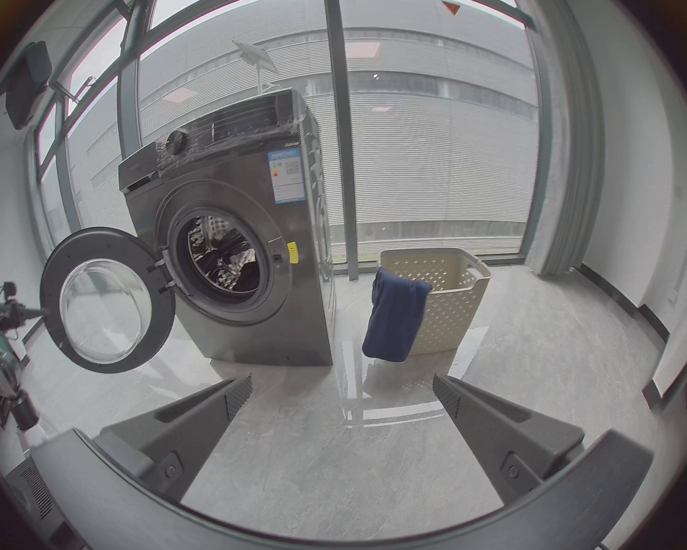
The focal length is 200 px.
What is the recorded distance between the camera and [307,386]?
635 mm

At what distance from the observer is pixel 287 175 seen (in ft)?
1.206

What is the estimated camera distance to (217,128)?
11.91 inches

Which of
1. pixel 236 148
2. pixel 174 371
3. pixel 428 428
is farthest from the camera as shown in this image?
pixel 174 371

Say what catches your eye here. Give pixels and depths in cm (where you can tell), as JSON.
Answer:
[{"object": "blue garment", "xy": [394, 313], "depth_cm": 55.7}, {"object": "basket", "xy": [446, 290]}]

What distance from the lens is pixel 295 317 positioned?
56.3 cm

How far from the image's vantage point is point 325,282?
0.602 m

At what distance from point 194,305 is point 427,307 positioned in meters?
0.783

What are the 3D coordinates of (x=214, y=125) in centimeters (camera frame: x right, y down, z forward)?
(-27.0, -32.0, 30.0)

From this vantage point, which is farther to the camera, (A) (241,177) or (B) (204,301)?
(B) (204,301)

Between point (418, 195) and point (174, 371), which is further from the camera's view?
point (418, 195)

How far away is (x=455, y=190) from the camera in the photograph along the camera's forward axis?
111.6 centimetres

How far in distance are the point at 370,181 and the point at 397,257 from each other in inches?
23.23

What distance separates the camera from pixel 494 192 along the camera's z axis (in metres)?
1.109

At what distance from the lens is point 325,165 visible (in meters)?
0.988

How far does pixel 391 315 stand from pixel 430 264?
1.147 ft

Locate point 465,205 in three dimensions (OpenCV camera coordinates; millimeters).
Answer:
(836, -474, 1168)

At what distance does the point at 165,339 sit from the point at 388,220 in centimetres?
128.7
